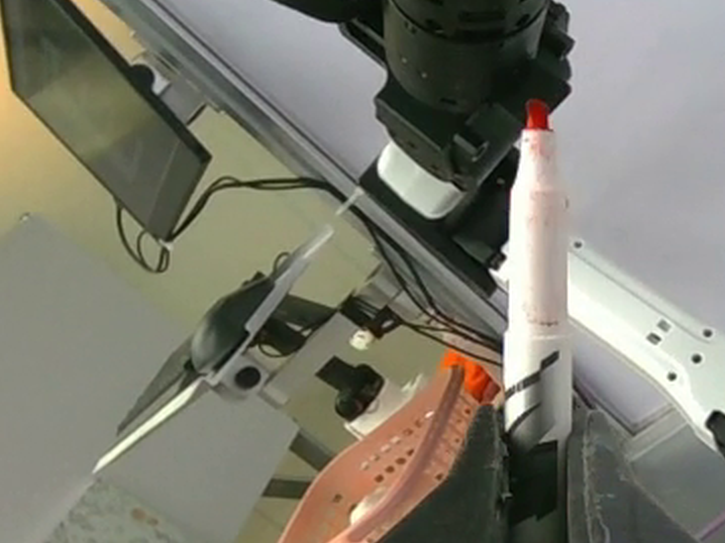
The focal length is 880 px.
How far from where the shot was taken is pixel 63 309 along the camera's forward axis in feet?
8.718

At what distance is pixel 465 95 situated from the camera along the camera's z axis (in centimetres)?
32.4

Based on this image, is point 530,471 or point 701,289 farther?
point 701,289

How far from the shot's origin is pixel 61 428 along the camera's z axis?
2400 mm

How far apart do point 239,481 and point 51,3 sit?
2.131 meters

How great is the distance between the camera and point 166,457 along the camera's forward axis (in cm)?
254.7

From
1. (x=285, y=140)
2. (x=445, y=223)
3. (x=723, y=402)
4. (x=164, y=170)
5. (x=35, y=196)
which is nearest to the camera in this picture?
(x=723, y=402)

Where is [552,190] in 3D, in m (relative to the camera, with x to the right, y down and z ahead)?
(0.027, -0.011, 0.121)

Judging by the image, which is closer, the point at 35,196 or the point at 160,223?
the point at 160,223

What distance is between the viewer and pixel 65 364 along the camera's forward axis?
2.544 metres

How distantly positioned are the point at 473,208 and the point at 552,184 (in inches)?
17.65

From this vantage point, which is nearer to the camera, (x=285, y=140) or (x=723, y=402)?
(x=723, y=402)

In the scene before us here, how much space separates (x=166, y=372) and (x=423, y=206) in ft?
1.414

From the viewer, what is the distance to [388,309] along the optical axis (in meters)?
0.869

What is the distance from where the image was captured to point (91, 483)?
92.20 inches

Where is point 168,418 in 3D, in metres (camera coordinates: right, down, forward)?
(-0.157, 0.125, 0.775)

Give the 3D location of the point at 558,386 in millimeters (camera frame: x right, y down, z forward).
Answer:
(28, 16, 121)

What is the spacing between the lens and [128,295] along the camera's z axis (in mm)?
2821

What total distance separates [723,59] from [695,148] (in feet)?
0.261

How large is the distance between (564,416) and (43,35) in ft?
2.291

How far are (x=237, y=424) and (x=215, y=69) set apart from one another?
6.878ft

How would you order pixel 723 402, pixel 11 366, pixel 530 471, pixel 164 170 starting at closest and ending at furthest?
pixel 530 471, pixel 723 402, pixel 164 170, pixel 11 366

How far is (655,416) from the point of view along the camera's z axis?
84.7cm
